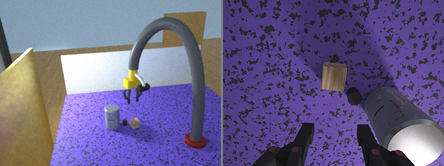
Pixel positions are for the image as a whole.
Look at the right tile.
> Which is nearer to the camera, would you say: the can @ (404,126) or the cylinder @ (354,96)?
The can.
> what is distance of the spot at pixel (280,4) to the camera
20.5 centimetres.
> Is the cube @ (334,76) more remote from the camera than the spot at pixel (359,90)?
No.
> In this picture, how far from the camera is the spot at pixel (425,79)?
24.5 centimetres.
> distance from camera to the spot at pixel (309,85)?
24.8 centimetres.
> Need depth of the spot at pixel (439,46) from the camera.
22.6 centimetres.
